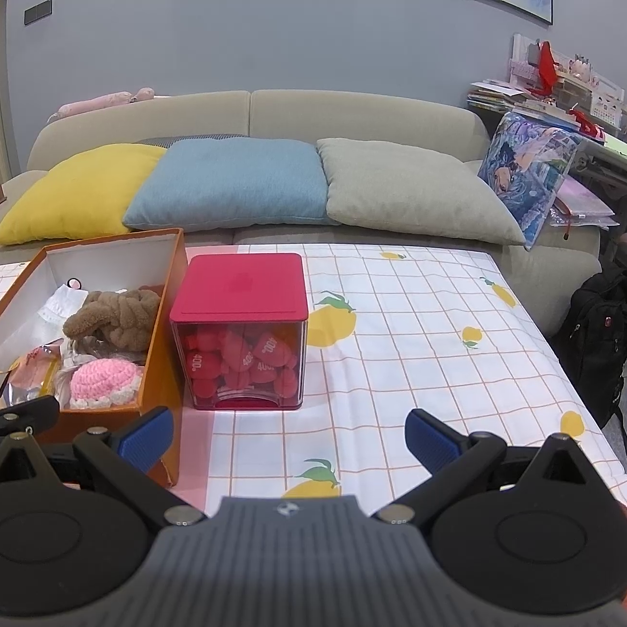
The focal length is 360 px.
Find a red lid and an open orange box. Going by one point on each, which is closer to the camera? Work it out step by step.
Red lid: at (240, 288), depth: about 33.0 cm
Open orange box: at (161, 372), depth: about 29.1 cm
Compare the depths: 29.1 < 33.0
Closer to the camera: open orange box
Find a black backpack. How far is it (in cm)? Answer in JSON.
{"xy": [600, 338], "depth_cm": 65.3}
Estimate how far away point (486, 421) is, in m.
0.349
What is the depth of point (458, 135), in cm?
119.3
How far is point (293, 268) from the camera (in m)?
0.358
